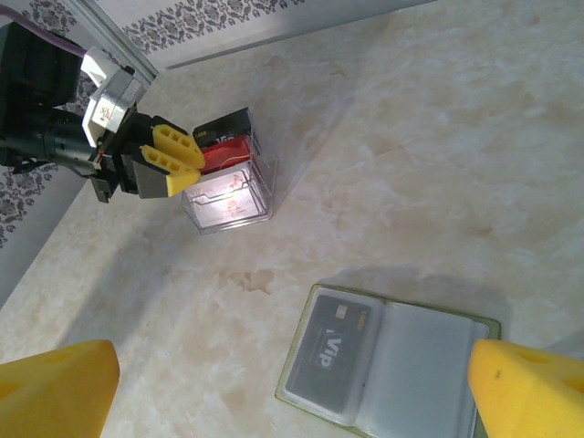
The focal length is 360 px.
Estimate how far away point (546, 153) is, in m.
0.302
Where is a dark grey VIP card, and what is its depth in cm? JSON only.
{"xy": [327, 358], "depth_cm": 29.2}
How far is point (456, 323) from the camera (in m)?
0.260
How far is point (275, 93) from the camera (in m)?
0.548
